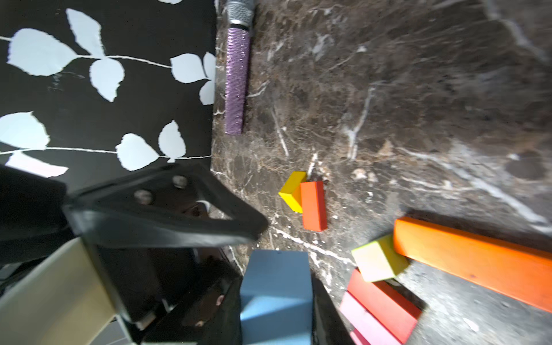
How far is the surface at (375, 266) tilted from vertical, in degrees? 90°
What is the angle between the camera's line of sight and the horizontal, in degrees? 36°
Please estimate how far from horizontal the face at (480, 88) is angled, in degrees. 0°
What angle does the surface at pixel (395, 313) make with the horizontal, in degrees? 1°
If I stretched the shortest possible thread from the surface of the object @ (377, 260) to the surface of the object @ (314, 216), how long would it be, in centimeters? 6 centimetres
